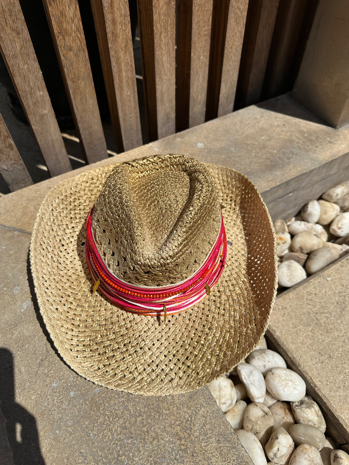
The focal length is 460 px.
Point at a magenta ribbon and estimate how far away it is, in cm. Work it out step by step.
Position in the image: (156, 293)
Opposite edges: (95, 281), (217, 279)
Span in the image = sqrt((217 - 95)^2 + (281 - 279)^2) = 122 px
Physical span: about 15.9 cm
Depth = focal length * physical span / span in the image = 460 * 15.9 / 122 = 60.0 cm
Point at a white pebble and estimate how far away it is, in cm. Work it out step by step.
Position in the image: (258, 422)
Opposite edges: (252, 402), (265, 443)
Span in the image = sqrt((265 - 252)^2 + (443 - 402)^2) = 43 px
Physical span: about 6.8 cm
Depth = focal length * physical span / span in the image = 460 * 6.8 / 43 = 72.7 cm
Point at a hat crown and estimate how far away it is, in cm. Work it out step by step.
Position in the image: (157, 219)
Opposite edges: (121, 279), (192, 159)
Span in the image = sqrt((192 - 121)^2 + (279 - 159)^2) = 139 px
Physical span: about 17.4 cm
Depth = focal length * physical span / span in the image = 460 * 17.4 / 139 = 57.6 cm
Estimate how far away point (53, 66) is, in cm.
106.9
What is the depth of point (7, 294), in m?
0.715
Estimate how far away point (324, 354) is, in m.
0.753
